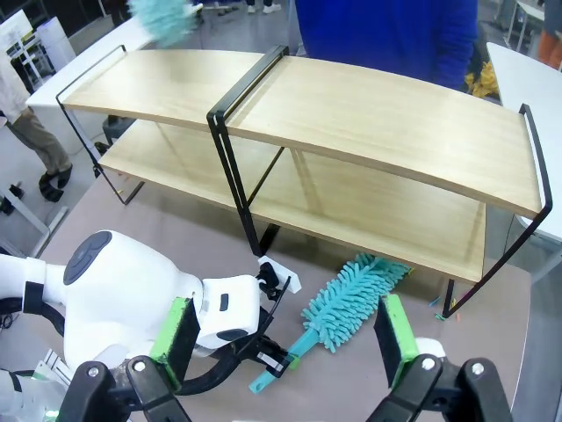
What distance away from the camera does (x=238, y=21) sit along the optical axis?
3098 millimetres

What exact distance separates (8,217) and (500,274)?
312.3 cm

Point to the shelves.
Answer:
[377,119]

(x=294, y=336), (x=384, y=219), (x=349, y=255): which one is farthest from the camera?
(x=349, y=255)

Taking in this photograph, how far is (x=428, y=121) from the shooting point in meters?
0.359

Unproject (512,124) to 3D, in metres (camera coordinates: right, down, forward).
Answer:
(0.329, -0.132, 0.352)

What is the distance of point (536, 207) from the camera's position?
274mm

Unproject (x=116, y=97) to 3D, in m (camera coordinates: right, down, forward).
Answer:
(-0.286, -0.208, 0.469)

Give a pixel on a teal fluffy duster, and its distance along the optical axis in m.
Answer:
(352, 299), 0.517 m

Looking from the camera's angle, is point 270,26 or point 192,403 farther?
point 270,26

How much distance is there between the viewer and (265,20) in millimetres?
3044

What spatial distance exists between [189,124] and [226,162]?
0.074m

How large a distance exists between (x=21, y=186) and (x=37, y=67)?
2.608m

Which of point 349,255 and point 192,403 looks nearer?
point 192,403

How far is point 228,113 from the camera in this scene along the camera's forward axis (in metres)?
0.380

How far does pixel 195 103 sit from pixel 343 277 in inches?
14.79

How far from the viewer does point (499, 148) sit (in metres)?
0.327

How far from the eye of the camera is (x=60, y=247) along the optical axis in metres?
0.724

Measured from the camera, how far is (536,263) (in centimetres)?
129.9
